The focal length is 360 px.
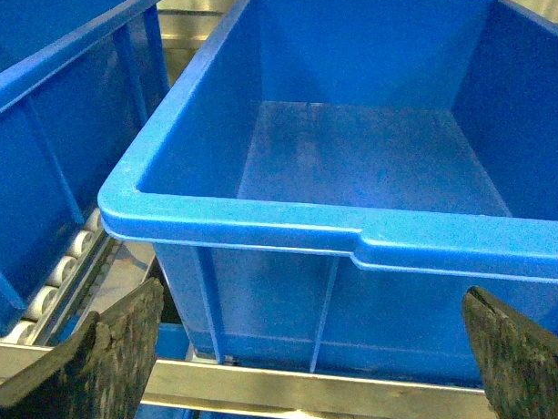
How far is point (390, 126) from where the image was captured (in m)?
0.556

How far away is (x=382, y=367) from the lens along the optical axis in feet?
0.829

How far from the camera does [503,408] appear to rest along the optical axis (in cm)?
8.5

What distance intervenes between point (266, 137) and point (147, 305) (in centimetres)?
45.9

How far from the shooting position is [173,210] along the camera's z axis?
0.478ft

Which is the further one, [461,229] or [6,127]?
[6,127]

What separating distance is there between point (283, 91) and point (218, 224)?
0.490 m

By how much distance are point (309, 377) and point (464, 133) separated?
1.453 ft

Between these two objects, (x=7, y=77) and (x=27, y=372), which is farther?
(x=7, y=77)

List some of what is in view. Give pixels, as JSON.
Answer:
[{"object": "metal bar", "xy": [302, 390]}]

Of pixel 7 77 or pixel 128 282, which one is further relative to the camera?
pixel 128 282

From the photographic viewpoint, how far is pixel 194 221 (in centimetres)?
14.3

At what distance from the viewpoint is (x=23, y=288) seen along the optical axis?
0.303m

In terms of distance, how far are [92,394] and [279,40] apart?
0.554 metres

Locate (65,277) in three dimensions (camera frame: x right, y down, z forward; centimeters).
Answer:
(-20.9, 6.6, 35.1)

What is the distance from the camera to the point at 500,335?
8.5 centimetres

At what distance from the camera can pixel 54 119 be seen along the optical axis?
30.3 cm

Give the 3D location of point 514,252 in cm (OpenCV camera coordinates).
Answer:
(8.5, 1.5, 13.0)
